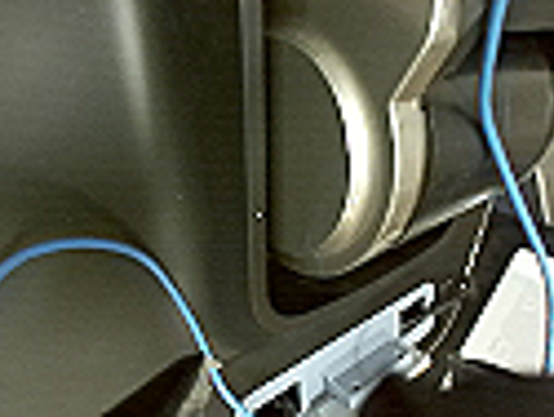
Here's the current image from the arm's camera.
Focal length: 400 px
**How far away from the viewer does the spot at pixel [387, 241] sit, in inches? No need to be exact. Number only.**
7

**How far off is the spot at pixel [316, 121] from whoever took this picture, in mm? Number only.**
155

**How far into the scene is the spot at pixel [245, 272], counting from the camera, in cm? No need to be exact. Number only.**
19

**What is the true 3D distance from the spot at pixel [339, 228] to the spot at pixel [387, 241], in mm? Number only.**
22

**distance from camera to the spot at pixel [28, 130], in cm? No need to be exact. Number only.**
15

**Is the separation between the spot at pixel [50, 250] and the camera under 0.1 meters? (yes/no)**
No

